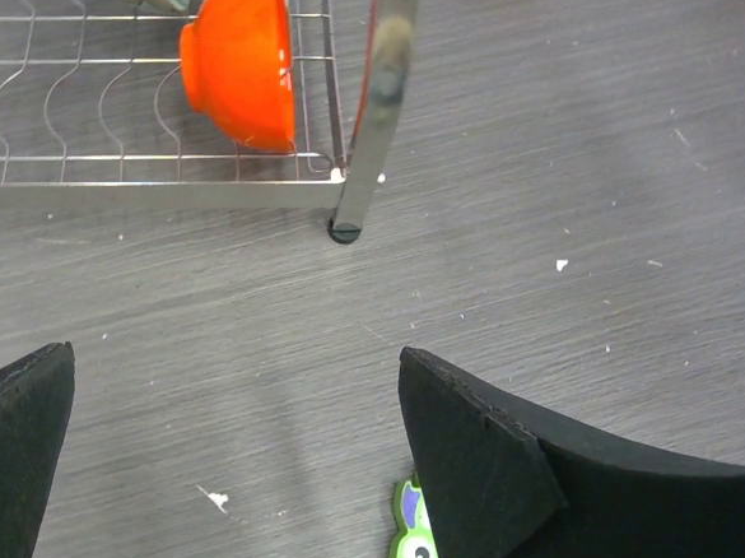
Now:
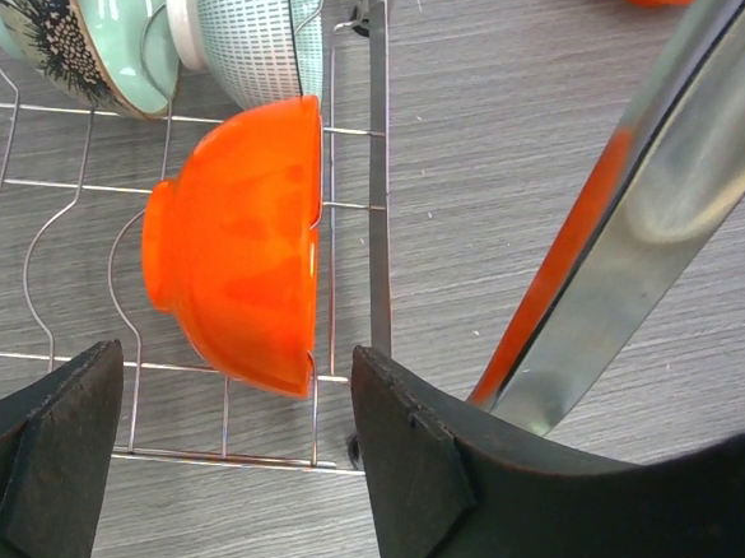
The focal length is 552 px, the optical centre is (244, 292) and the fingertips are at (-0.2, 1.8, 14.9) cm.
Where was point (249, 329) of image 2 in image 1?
[246, 103]
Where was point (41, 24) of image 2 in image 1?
out of view
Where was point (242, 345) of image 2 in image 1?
[243, 117]
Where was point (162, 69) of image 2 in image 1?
out of view
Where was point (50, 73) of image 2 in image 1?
out of view
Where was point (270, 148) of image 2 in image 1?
out of view
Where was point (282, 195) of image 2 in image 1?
[258, 9]
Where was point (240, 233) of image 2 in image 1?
[235, 39]
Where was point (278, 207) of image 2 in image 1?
[256, 15]
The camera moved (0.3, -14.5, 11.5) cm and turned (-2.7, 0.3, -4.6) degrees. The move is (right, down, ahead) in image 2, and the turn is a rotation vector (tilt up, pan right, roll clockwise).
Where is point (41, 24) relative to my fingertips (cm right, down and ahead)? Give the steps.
In image 1: out of view, so can't triangulate
Estimated depth ≈ 20.3 cm
Right of the camera = (x - centre x) × depth / focal length = (41 - 244) × 20.3 / 552 = -7.5 cm
Down from the camera = (y - centre y) × depth / focal length = (24 - 292) × 20.3 / 552 = -9.9 cm
From the fingertips = (right, down, depth) - fingertips = (-7.5, -9.9, 20.3) - (-0.2, 1.8, 14.9) = (-7.3, -11.7, 5.4) cm
Would closing now pinch that exact spot? no
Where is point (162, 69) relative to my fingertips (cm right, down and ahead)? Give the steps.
In image 1: out of view, so can't triangulate
Estimated depth ≈ 28.5 cm
Right of the camera = (x - centre x) × depth / focal length = (162 - 244) × 28.5 / 552 = -4.2 cm
Down from the camera = (y - centre y) × depth / focal length = (69 - 292) × 28.5 / 552 = -11.5 cm
From the fingertips = (right, down, depth) - fingertips = (-4.2, -11.5, 28.5) - (-0.2, 1.8, 14.9) = (-4.0, -13.3, 13.6) cm
Would closing now pinch that exact spot? no
